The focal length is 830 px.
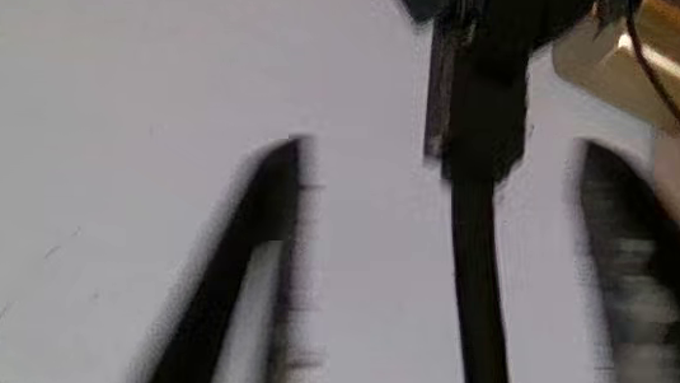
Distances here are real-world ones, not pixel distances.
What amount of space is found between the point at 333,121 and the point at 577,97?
214 millimetres

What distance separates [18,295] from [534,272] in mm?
339

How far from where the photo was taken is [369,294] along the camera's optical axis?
535 millimetres

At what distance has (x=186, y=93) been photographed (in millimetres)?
547

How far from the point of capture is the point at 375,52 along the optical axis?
2.001 ft

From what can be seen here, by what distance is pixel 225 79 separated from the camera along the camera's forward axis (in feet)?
1.84

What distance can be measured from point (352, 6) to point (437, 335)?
0.25m

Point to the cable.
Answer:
(482, 344)

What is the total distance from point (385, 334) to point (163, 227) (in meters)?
0.15

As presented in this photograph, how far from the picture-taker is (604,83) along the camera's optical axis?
1.968 feet

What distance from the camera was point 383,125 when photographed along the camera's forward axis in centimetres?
58.7

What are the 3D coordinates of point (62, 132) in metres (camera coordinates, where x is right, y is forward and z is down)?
(-0.168, 0.510, -0.036)

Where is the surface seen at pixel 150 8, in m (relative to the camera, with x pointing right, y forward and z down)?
(-0.127, 0.562, -0.123)

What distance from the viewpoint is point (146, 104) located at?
0.54m

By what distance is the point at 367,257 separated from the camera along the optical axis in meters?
0.54
